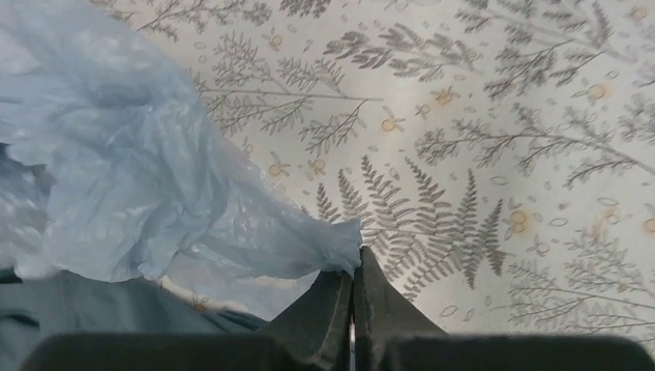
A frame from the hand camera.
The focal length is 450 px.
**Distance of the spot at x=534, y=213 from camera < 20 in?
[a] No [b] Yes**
[b] Yes

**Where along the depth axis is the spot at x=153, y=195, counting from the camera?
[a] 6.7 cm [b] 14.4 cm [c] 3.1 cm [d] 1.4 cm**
[b] 14.4 cm

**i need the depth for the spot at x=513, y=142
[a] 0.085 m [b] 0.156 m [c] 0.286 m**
[c] 0.286 m

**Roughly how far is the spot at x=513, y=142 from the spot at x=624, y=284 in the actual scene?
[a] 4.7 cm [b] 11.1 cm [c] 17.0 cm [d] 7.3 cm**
[b] 11.1 cm

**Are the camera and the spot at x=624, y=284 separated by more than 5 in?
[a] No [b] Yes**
[b] Yes

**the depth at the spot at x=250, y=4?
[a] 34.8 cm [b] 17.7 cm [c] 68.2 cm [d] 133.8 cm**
[a] 34.8 cm

